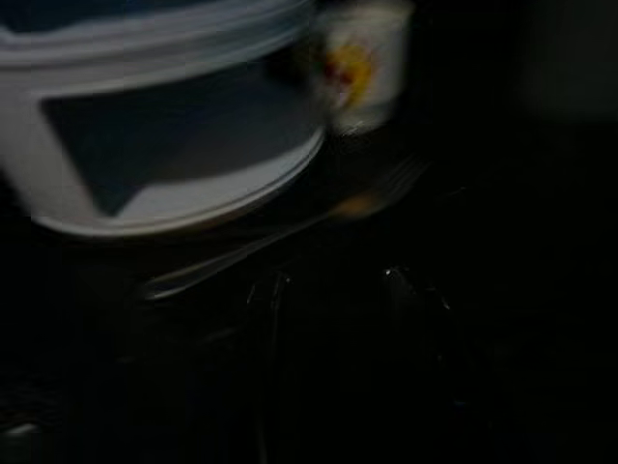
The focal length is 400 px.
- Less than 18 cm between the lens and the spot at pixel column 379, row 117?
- No.
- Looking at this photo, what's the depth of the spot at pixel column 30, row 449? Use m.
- From the viewpoint of this photo, the spot at pixel column 30, row 449 is 0.146 m away.
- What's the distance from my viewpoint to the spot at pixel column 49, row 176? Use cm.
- From where the picture was taken, the spot at pixel column 49, row 176 is about 19.9 cm away.
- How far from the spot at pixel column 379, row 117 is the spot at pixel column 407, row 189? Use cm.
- The actual distance between the spot at pixel column 407, row 189 and the spot at pixel column 379, row 117 is close to 8.7 cm.
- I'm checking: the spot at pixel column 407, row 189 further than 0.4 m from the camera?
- No.
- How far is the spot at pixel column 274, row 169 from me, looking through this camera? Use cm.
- The spot at pixel column 274, row 169 has a depth from the camera of 25.6 cm.
